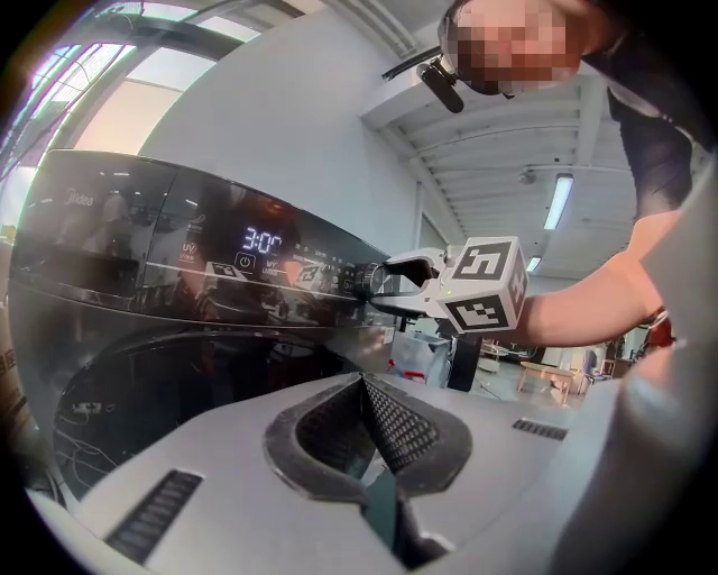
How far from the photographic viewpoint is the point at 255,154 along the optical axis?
2.338 feet

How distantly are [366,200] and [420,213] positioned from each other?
1.011 m

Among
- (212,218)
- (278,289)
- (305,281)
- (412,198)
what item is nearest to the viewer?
(212,218)

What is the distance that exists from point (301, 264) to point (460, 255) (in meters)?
0.174

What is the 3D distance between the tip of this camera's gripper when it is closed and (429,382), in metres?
1.486

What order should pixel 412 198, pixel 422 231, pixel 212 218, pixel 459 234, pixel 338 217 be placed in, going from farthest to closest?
pixel 459 234
pixel 422 231
pixel 412 198
pixel 338 217
pixel 212 218

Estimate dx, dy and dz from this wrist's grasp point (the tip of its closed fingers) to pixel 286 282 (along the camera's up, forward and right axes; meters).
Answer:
(0.061, 0.059, -0.084)

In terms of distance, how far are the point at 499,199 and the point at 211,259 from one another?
131.25 inches

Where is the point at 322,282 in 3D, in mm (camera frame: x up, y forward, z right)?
(9, 203, -45)

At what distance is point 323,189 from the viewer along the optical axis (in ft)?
3.480

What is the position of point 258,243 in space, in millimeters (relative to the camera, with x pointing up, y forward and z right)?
(45, 146, -97)

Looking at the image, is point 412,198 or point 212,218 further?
point 412,198

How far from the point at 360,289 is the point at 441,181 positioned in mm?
2762

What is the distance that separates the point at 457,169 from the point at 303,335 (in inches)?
105.98

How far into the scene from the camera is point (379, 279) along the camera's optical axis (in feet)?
0.862

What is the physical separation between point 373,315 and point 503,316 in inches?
7.58

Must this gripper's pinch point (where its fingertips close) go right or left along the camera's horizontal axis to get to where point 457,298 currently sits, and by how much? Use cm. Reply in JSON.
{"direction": "right", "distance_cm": 7.8}

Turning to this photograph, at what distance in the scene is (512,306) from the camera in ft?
0.364

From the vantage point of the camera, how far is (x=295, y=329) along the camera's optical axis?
178 mm

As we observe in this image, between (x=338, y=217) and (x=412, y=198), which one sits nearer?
(x=338, y=217)

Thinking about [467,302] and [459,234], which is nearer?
[467,302]

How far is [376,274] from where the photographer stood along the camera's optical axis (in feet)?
0.837

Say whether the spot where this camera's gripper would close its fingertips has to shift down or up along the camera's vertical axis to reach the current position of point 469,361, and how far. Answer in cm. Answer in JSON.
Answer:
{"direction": "down", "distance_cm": 101.0}

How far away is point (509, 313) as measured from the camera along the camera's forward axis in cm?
11.7

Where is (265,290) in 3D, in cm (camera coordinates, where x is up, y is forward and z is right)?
(-0.1, 15.3, -9.2)

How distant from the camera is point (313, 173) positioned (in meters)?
0.987

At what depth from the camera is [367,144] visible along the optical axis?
50.93 inches
